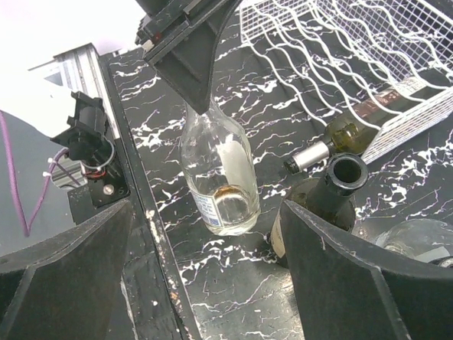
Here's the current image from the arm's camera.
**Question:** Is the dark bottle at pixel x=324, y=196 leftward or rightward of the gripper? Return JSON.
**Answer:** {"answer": "right"}

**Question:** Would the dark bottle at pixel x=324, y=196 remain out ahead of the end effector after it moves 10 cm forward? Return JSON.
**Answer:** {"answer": false}

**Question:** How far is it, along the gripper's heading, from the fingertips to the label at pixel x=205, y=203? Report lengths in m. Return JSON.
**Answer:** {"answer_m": 0.131}

